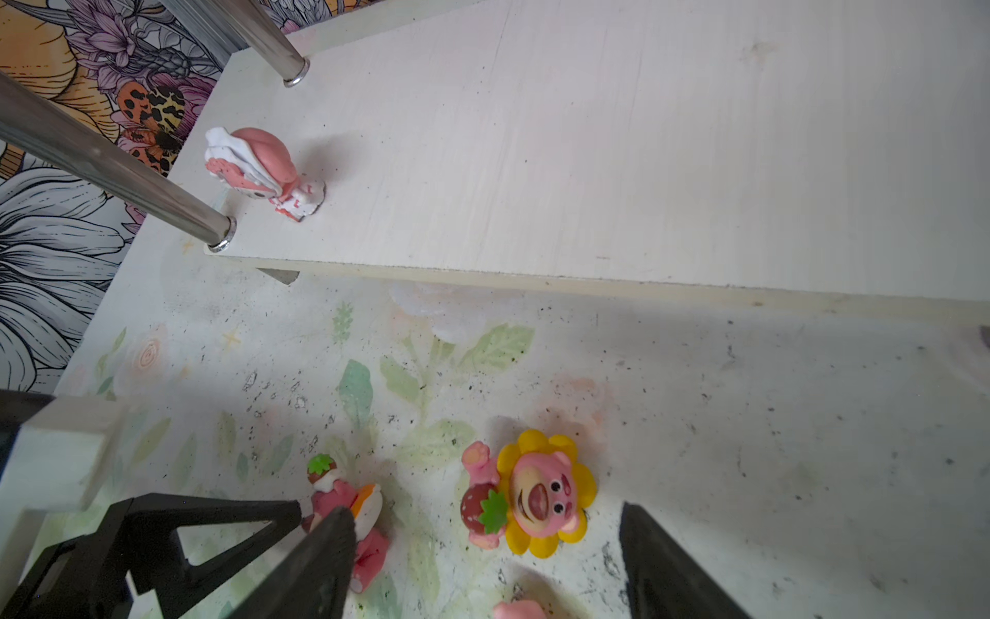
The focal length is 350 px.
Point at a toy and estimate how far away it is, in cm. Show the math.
Position in the image: (249, 160)
Opposite edges: (248, 196), (279, 139)
Size in pixels = sqrt((279 - 248)^2 + (196 - 139)^2) = 65 px
Actual size: about 3.7 cm
Depth = focal length * actual size / size in pixels = 350 * 3.7 / 65 = 19.9 cm
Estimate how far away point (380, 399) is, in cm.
25.4
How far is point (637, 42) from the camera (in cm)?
18.3
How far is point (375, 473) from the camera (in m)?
0.237
